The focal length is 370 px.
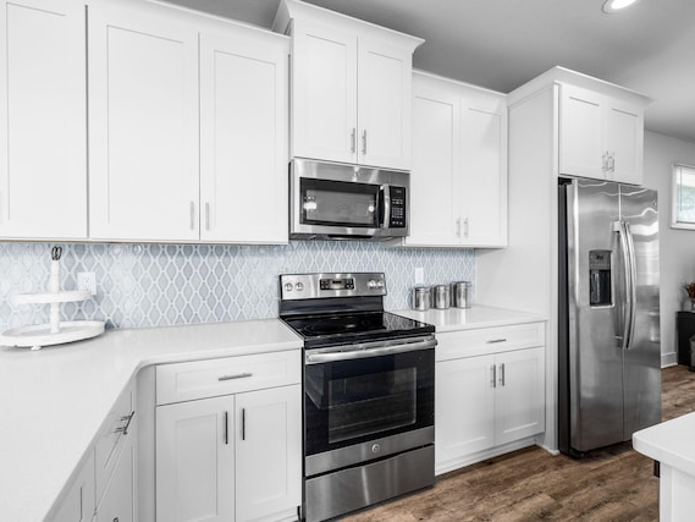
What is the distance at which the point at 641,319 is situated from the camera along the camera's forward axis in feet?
8.39

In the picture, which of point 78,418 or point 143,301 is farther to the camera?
point 143,301

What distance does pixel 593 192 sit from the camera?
2.41 m

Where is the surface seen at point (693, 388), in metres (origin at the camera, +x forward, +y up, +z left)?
(3.67, -1.25, -3.40)

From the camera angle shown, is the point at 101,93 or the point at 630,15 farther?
the point at 630,15

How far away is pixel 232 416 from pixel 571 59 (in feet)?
10.5

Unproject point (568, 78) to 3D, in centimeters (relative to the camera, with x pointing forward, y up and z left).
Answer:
(247, 121, -147)

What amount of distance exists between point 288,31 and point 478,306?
7.69 ft

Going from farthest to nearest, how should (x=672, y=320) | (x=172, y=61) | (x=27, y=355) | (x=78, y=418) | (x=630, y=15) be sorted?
(x=672, y=320), (x=630, y=15), (x=172, y=61), (x=27, y=355), (x=78, y=418)

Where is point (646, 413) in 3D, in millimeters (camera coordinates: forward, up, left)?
(2613, -1071, -2098)

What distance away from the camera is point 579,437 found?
7.75 ft

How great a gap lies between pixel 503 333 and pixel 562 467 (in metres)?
0.89

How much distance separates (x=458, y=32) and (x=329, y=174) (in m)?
1.28

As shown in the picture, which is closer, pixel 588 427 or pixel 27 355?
pixel 27 355

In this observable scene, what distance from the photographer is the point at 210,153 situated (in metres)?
1.88

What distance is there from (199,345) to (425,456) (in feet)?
4.43

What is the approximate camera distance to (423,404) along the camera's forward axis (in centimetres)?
202

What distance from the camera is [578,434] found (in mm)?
2364

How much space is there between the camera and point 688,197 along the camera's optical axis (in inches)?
178

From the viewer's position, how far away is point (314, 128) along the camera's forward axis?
204 centimetres

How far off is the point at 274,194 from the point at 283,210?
0.10 meters

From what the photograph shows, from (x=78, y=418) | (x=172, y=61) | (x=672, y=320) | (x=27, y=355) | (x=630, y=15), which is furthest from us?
(x=672, y=320)

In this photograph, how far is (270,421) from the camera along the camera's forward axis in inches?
67.5
